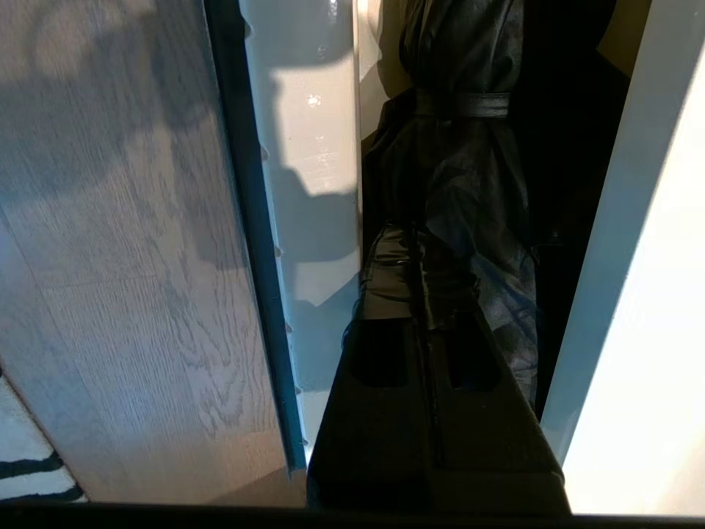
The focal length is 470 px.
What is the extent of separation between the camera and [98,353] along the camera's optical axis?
0.608m

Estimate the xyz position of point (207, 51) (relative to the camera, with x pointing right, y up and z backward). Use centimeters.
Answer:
(-13.6, 19.9, -44.8)

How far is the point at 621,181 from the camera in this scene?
12.1 centimetres

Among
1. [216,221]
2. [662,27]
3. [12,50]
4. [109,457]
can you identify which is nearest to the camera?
[662,27]

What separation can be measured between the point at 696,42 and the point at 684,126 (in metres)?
0.017

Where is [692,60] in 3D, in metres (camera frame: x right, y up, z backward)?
(0.070, 0.042, -0.095)

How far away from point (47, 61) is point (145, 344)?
1.112ft

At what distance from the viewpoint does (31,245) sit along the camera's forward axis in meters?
0.517

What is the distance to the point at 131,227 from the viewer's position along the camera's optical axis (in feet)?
1.730

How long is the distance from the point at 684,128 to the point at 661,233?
0.028 metres

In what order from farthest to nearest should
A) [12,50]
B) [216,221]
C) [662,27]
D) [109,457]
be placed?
[109,457] > [216,221] > [12,50] > [662,27]

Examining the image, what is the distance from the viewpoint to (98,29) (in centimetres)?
42.5

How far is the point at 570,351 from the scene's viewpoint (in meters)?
0.154

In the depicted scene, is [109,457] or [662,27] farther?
[109,457]

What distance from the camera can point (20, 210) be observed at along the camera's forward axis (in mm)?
497

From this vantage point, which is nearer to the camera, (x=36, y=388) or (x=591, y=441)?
(x=591, y=441)

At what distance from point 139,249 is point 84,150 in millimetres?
120

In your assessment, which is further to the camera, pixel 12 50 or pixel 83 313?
pixel 83 313

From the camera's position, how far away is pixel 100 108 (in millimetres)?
459

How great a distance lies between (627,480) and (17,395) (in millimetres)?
694

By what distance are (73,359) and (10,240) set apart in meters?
0.173

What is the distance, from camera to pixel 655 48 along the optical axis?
104 mm

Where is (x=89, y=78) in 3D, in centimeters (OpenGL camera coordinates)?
(-24.3, 17.2, -44.3)
